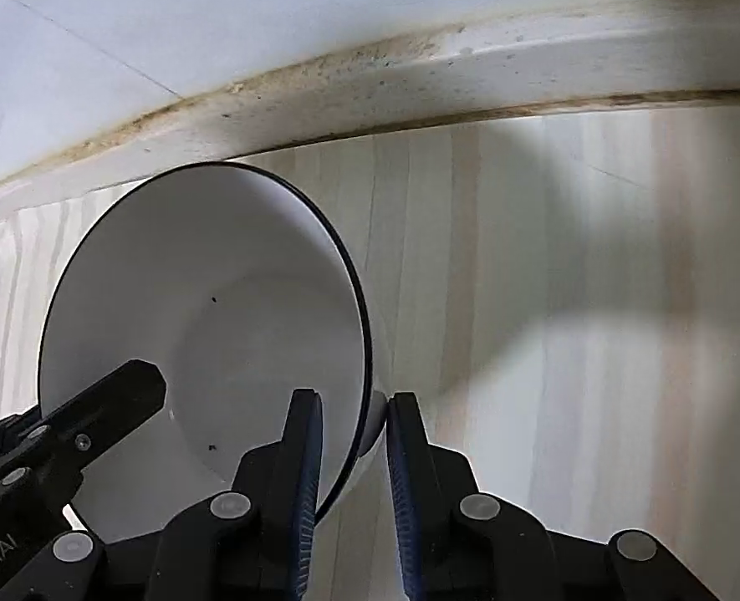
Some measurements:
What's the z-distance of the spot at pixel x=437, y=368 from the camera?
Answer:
18.8 cm
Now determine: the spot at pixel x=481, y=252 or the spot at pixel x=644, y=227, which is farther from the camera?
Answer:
the spot at pixel x=481, y=252
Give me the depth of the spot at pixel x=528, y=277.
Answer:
17.8 cm
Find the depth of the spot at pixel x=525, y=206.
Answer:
18.3 cm
